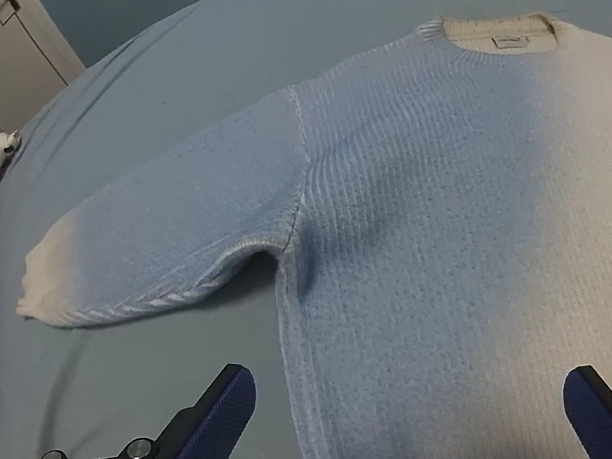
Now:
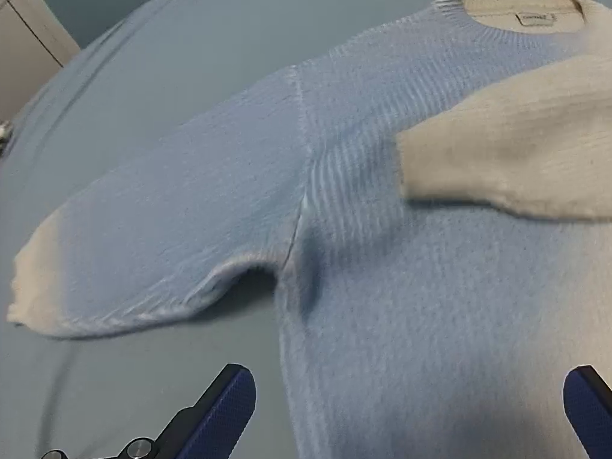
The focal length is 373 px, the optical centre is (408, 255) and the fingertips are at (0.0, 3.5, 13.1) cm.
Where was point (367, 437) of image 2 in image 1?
[356, 406]
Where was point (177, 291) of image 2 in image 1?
[187, 278]
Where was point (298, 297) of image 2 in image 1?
[295, 281]
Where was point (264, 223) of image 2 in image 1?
[267, 217]
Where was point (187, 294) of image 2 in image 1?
[197, 279]
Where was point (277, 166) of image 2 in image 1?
[278, 171]
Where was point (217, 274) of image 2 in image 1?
[225, 258]
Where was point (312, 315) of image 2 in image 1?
[307, 298]
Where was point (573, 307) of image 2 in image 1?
[540, 291]
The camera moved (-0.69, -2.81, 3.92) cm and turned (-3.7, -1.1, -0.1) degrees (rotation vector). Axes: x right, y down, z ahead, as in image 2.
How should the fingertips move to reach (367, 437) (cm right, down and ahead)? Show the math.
In image 1: (356, 406)
Lens distortion: too large to triangulate
Estimated depth ≈ 23.3 cm
Right of the camera ≈ -2.8 cm
Down from the camera ≈ 12.5 cm
From the fingertips = (right, down, depth) - fingertips = (-2.8, 12.5, 23.3) - (0.0, 3.5, 13.1) = (-2.8, 9.0, 10.2) cm
Would closing now pinch that exact spot? no
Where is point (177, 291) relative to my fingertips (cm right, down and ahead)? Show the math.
In image 1: (187, 278)
Lens distortion: large, but it mostly cancels out here
With the camera's turn undone = (187, 278) rotated by (3.7, 1.1, 0.1) degrees = (197, 253)
Disparity in y = 253 - 291 = -38 px
Pixels from centre = 253 - 255 = -2 px
Depth = (focal length · move down - pixels from centre · move ahead) / disparity = (373 · (-2.81) - (-2) · 3.92) / (-38) = (-1048.13 - (-7.84)) / (-38) = -1040.29 / (-38) = 27.4 cm
Right of the camera ≈ -19.8 cm
Down from the camera ≈ 3.1 cm
From the fingertips = (right, down, depth) - fingertips = (-19.8, 3.1, 27.4) - (0.0, 3.5, 13.1) = (-19.8, -0.4, 14.3) cm
Would closing now pinch that exact spot? no
